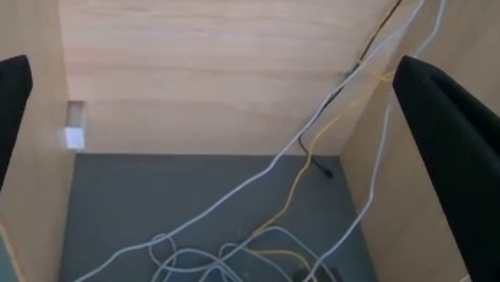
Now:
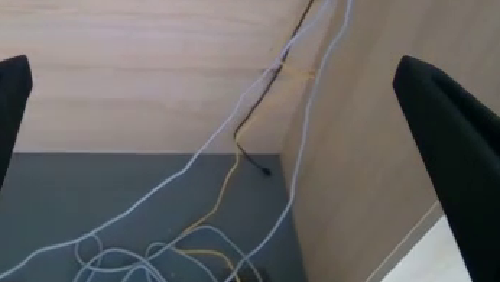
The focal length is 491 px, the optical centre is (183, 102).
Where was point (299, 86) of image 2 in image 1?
[370, 88]
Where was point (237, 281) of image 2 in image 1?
[313, 281]
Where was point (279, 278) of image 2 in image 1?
[350, 278]
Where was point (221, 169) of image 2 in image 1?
[291, 171]
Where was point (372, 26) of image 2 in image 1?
[467, 31]
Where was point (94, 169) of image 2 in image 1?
[160, 171]
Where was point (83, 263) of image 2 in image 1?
[159, 264]
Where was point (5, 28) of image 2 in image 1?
[90, 30]
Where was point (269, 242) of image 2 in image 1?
[338, 242]
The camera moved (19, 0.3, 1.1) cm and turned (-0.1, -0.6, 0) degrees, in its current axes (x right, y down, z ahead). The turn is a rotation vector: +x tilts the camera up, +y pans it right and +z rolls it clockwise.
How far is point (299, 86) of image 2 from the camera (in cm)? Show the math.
In image 1: (370, 88)
Lens distortion: small
Without the rotation = (370, 88) rotated by (0.1, 0.6, 0) degrees = (376, 87)
Parallax in x = 376 - 299 = 77 px
Pixels from centre = 376 - 183 = 193 px
Depth = (focal length * move right - pixels from centre * move ahead) / parallax = (491 * 19 - 193 * 1.1) / 77 = (9329 - 212.3) / 77 = 9116.7 / 77 = 118.4 cm
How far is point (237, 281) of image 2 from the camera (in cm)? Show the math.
In image 1: (313, 281)
Lens distortion: small
Without the rotation = (313, 281) rotated by (0.1, 0.6, 0) degrees = (318, 281)
Parallax in x = 318 - 237 = 81 px
Pixels from centre = 318 - 183 = 135 px
Depth = (focal length * move right - pixels from centre * move ahead) / parallax = (491 * 19 - 135 * 1.1) / 81 = (9329 - 148.5) / 81 = 9180.5 / 81 = 113.3 cm
